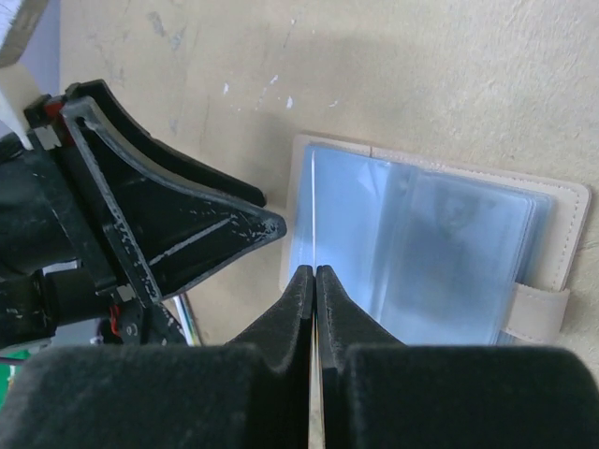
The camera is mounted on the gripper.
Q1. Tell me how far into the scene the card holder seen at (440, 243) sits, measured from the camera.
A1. The depth at the card holder seen at (440, 243) is 18.1 cm.

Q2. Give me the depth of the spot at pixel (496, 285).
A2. The spot at pixel (496, 285) sits 16.3 cm from the camera.

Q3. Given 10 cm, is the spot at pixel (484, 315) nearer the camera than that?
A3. No

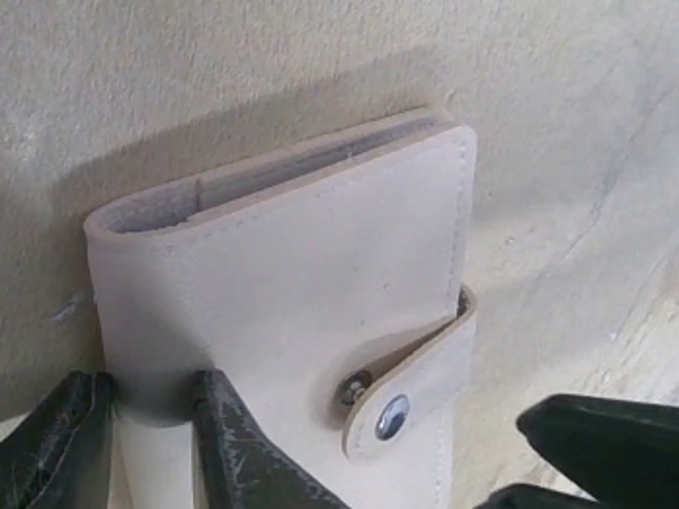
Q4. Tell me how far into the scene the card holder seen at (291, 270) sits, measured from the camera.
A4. The depth at the card holder seen at (291, 270) is 14.6 cm.

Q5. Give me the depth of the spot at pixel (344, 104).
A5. The spot at pixel (344, 104) sits 15.9 cm from the camera.

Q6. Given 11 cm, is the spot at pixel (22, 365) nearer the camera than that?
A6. No

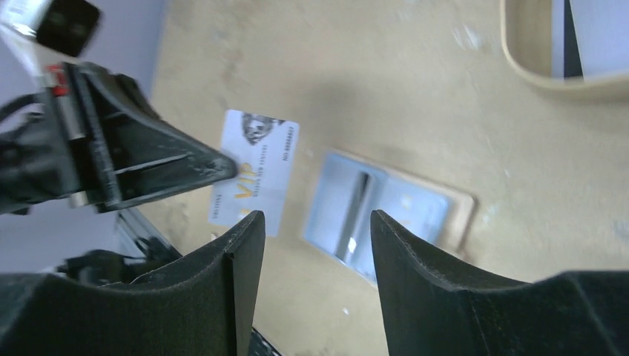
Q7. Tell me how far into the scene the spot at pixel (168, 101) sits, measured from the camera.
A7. The depth at the spot at pixel (168, 101) is 59.6 cm.

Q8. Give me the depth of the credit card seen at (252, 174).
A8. The credit card seen at (252, 174) sits 23.3 cm from the camera.

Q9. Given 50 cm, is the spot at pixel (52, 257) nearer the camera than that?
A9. No

